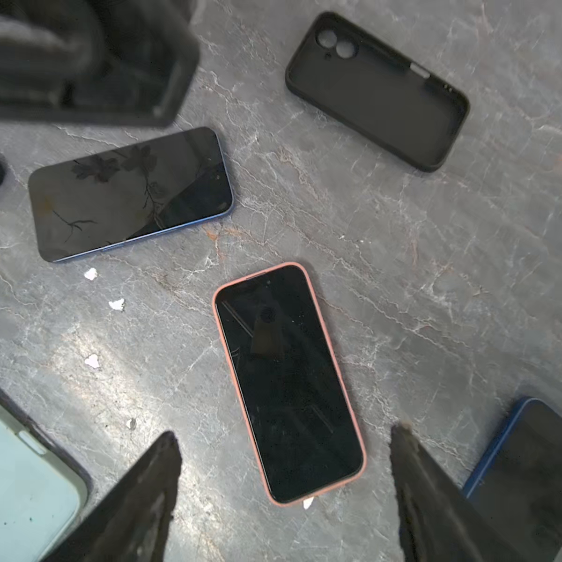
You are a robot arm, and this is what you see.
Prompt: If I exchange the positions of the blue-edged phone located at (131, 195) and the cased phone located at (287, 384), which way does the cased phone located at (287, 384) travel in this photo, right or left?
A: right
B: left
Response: B

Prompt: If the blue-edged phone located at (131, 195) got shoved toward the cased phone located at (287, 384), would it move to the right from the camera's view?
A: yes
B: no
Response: A

